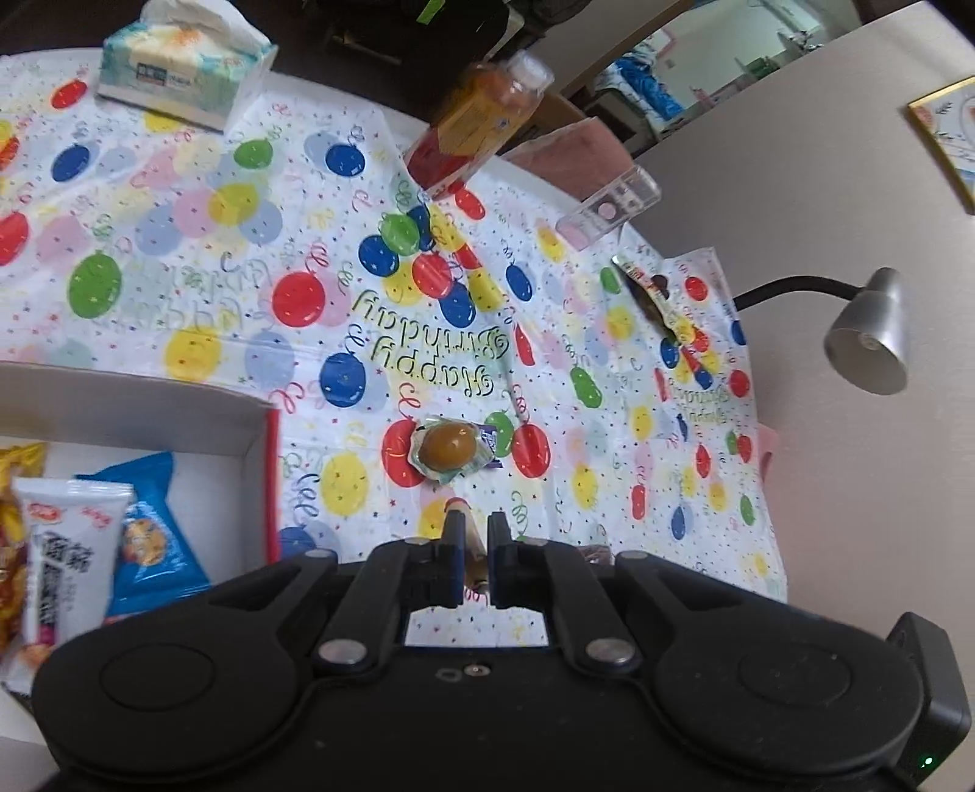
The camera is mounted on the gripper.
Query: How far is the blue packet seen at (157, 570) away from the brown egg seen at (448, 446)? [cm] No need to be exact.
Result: About 22 cm, straight-line.
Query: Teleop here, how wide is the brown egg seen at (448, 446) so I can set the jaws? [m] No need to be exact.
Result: About 0.04 m, judging by the image.
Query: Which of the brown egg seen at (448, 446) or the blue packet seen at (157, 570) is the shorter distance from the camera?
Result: The blue packet is the nearer one.
